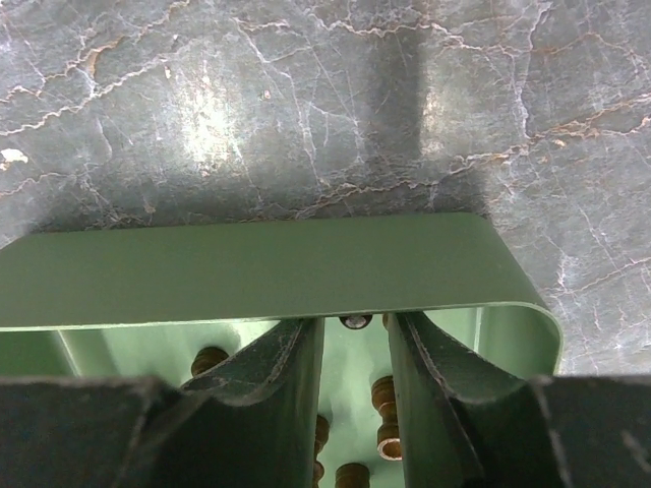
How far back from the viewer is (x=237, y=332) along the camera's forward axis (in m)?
0.18

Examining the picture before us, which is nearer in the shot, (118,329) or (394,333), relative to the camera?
(394,333)

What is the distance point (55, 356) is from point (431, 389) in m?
0.18

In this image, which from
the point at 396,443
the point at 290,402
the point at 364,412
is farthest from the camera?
the point at 364,412

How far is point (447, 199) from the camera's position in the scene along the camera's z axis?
0.15m

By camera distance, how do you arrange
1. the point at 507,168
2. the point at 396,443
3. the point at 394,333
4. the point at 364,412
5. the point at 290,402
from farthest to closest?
the point at 364,412 > the point at 396,443 > the point at 507,168 > the point at 394,333 > the point at 290,402

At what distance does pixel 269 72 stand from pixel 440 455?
0.12 meters

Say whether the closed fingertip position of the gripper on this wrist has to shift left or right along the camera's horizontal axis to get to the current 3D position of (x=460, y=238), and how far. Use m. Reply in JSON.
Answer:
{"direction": "right", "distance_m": 0.031}

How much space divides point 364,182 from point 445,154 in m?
0.03

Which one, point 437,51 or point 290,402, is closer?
point 290,402

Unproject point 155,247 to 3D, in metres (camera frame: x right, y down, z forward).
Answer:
(-0.054, 0.001, 0.144)

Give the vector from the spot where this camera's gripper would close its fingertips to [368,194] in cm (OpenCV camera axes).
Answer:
(0.5, -3.5, 0.3)

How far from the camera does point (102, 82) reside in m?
0.14

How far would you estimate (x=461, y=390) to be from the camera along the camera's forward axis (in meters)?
0.07

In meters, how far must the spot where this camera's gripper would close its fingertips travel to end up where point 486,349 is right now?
0.07

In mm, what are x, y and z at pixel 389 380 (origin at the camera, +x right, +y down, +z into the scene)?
(28, 59, 187)

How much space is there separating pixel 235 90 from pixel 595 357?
178 mm

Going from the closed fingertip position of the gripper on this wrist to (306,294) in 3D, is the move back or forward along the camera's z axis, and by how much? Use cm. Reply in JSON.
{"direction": "back", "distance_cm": 3.8}

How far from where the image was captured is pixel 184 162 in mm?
152

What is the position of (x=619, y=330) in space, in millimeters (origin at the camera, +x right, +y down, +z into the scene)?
(122, 36, 172)

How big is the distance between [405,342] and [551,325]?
39 mm

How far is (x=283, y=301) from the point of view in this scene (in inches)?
4.27

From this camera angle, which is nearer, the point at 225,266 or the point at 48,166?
the point at 225,266

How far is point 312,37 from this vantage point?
0.427ft

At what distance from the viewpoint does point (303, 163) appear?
0.488ft

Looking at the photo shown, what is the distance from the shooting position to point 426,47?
5.07 inches

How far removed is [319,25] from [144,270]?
88 millimetres
